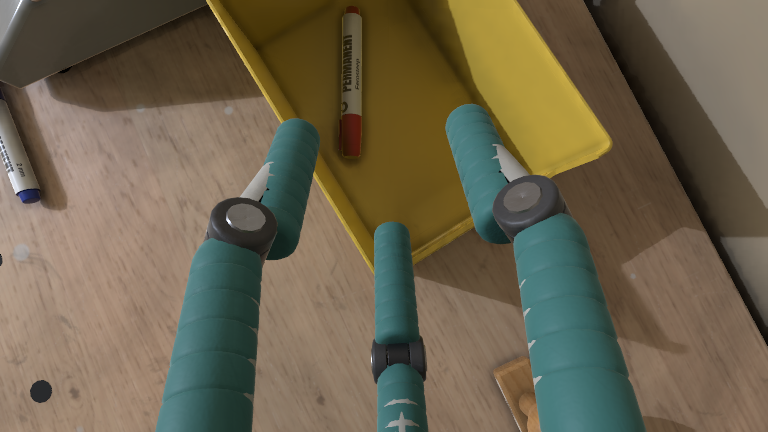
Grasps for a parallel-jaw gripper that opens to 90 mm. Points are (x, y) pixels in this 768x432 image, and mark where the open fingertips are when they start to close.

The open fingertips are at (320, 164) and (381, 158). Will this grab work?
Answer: No

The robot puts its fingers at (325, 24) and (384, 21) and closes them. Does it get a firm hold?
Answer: No

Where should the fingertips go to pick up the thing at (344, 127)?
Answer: [[331, 85], [375, 85]]

